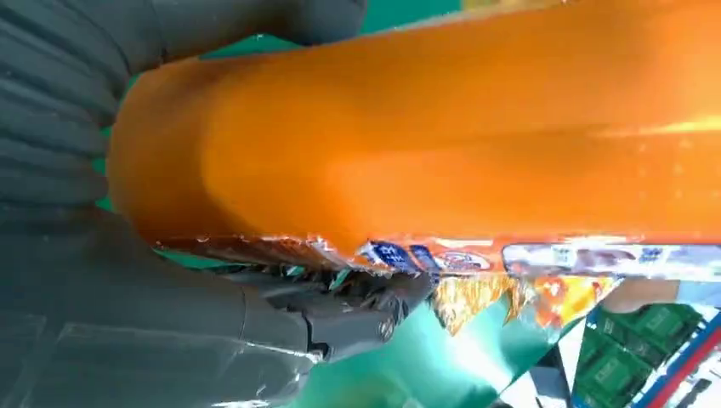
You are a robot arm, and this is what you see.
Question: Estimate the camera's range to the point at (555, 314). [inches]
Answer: 20.0 inches

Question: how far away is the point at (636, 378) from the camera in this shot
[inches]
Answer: 86.2 inches

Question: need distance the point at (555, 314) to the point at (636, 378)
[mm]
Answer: 2352 millimetres

